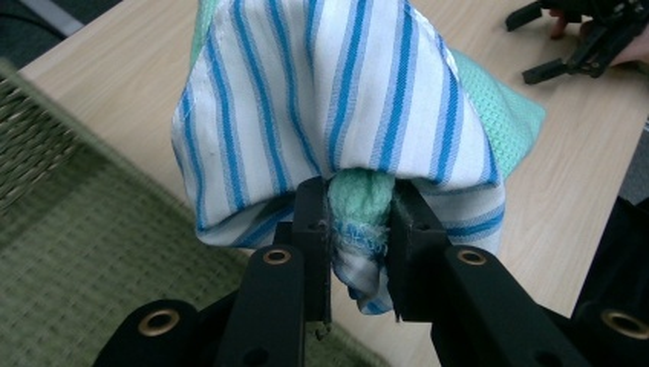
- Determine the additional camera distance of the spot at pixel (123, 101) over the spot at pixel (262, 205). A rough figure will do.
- 10 inches.
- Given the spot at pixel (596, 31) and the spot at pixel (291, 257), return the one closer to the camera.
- The spot at pixel (291, 257).
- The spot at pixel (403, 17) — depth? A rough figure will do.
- 3 inches.
